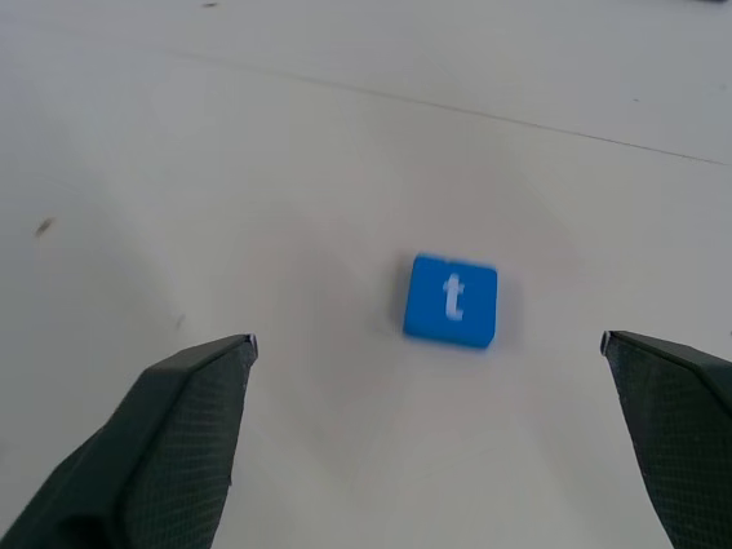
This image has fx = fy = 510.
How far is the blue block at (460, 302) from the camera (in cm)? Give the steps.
Real size ≈ 3.4 cm
Edge pixels: (407, 293), (495, 309)
Size in pixels = √((495 - 407)² + (309 - 293)²) = 89 px
Distance from the camera = focal length × real size / size in pixels = 510 × 3.4 / 89 = 19.5 cm
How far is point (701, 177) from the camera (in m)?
0.260
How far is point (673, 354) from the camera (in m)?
0.081
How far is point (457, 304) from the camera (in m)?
0.194
